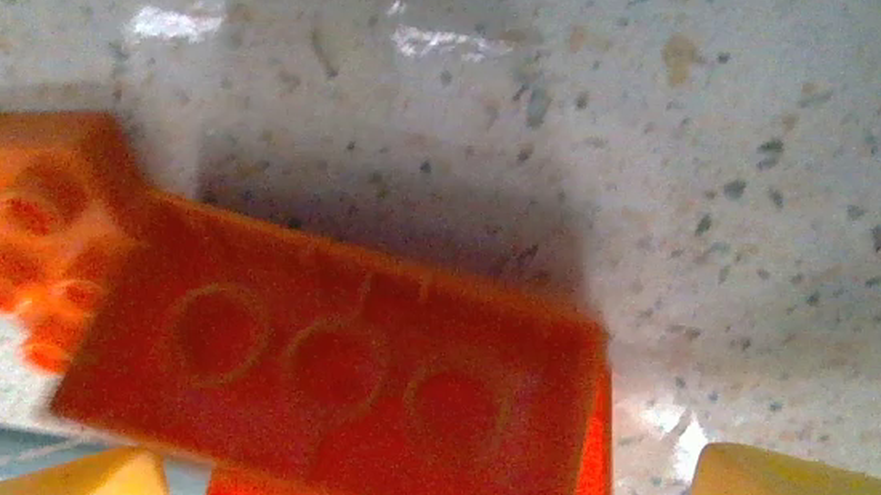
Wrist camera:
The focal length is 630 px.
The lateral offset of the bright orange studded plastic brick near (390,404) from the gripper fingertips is 5 mm to the left.
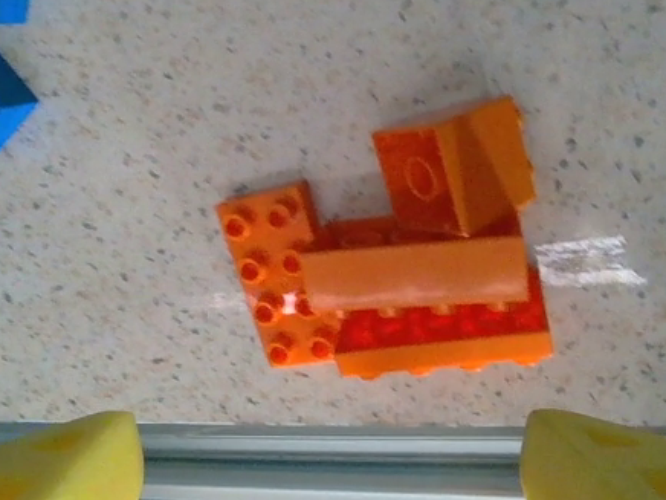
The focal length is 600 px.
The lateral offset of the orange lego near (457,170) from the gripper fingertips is 34 mm to the right.
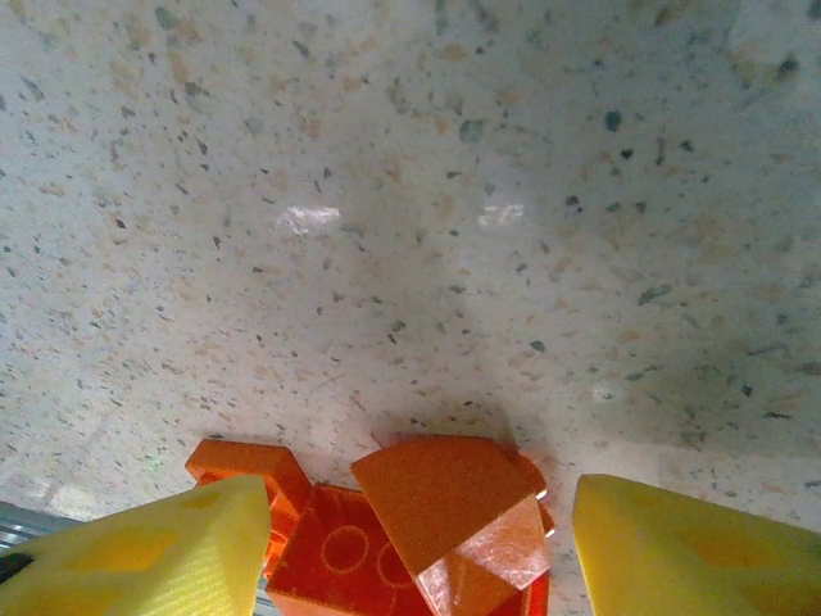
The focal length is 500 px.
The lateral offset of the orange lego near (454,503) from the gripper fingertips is 7 mm to the right.
